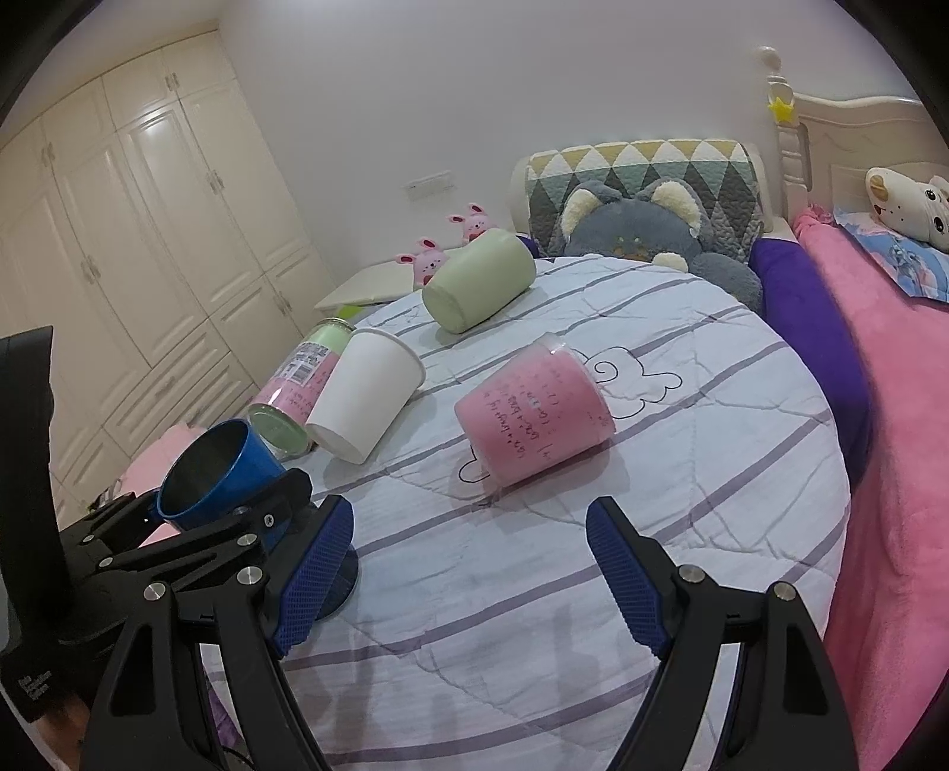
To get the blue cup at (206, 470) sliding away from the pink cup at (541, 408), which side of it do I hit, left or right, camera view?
right
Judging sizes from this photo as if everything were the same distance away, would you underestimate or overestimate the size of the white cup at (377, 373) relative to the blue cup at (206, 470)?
underestimate
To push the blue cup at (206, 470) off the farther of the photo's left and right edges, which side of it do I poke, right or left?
left
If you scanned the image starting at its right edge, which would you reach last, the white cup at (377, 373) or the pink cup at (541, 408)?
the white cup
